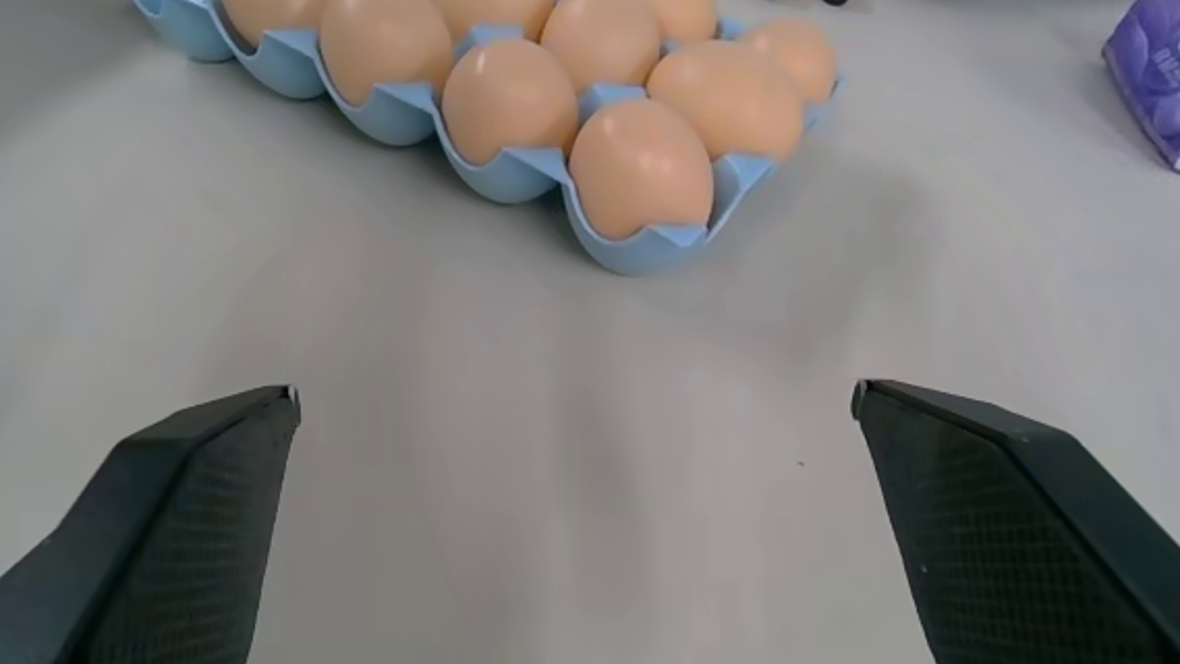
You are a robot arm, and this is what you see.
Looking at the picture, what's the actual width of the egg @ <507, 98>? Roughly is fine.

4 cm.

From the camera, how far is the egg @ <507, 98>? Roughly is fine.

24 cm.

